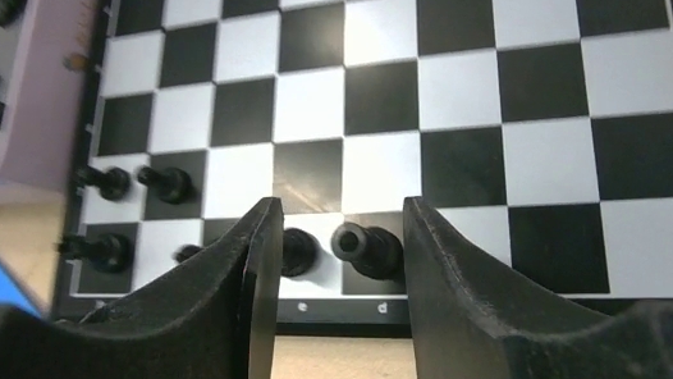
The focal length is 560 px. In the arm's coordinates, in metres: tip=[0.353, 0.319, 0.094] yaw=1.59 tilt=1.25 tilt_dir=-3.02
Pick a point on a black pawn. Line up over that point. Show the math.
Black pawn: pixel (366, 247)
Where the gripper would land: (399, 248)
Gap right in the picture ~ -0.013 m
Gap up in the picture ~ 0.001 m
Picture right, in the arm's axes = (cos(yaw), sin(yaw)) = (cos(1.59), sin(1.59)) = (-0.019, 1.000)
Picture up, in the arm's axes = (-sin(yaw), cos(yaw)) = (-1.000, -0.019)
Move = gap right * picture right + gap up * picture up = -0.013 * (-0.019, 1.000) + 0.001 * (-1.000, -0.019) = (-0.001, -0.013) m
New position = tip + move = (0.353, 0.319) + (-0.001, -0.013) = (0.352, 0.306) m
Length of the move = sqrt((-0.001)**2 + (-0.013)**2) = 0.013 m
Already lined up (within 0.02 m)? 0.013 < 0.02, so yes
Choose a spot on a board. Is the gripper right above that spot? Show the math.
Board: pixel (415, 26)
Where the gripper would land: (399, 248)
Gap right in the picture ~ 0.011 m
Gap up in the picture ~ 0.092 m
Picture right, in the arm's axes = (cos(yaw), sin(yaw)) = (cos(1.59), sin(1.59)) = (-0.019, 1.000)
Picture up, in the arm's axes = (-sin(yaw), cos(yaw)) = (-1.000, -0.019)
Move = gap right * picture right + gap up * picture up = 0.011 * (-0.019, 1.000) + 0.092 * (-1.000, -0.019) = (-0.092, 0.009) m
New position = tip + move = (0.353, 0.319) + (-0.092, 0.009) = (0.261, 0.328) m
Length of the move = sqrt((-0.092)**2 + 0.009**2) = 0.092 m
Lined up (within 0.02 m)? 0.092 >= 0.02, so no
